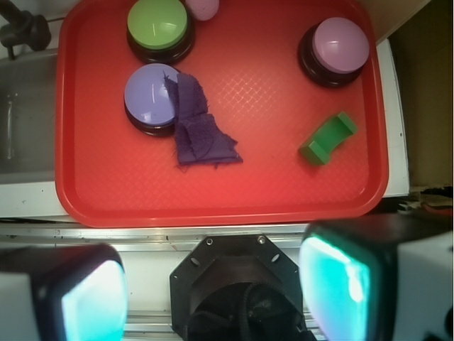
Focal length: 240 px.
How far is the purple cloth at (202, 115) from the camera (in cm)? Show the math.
Actual span ≈ 9.6 cm
Edges: (196, 79), (210, 164)
Span in the image = √((210 - 196)² + (164 - 79)²) = 86 px
Distance = focal length × actual span / span in the image = 240 × 9.6 / 86 = 26.8 cm
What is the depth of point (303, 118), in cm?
29.2
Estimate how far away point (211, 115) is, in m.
0.263
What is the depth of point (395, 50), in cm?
29.7
